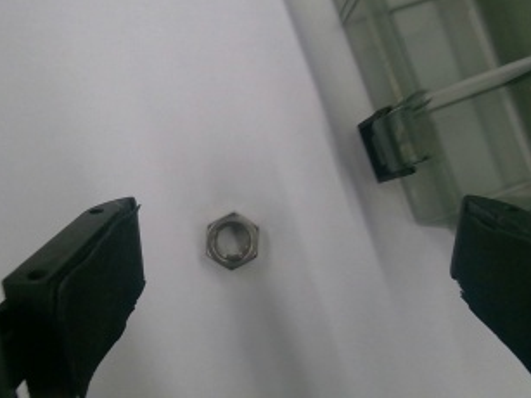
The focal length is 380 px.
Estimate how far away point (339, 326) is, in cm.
16.1
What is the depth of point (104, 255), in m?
0.08
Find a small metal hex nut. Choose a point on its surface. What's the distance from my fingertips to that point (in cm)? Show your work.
Where the fingertips would meet: at (291, 219), depth ≈ 11.2 cm
Small metal hex nut: at (234, 222), depth ≈ 15.1 cm
Forward = object depth - fingertip depth = 15.1 - 11.2 = 3.9 cm
Right of the fingertips ≈ -2.0 cm
Down from the fingertips ≈ 0.4 cm
Total distance = √(forward² + right² + down²) = √(3.9² + (-2.0)² + 0.4²) = 4.4 cm
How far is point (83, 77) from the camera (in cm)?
15.6
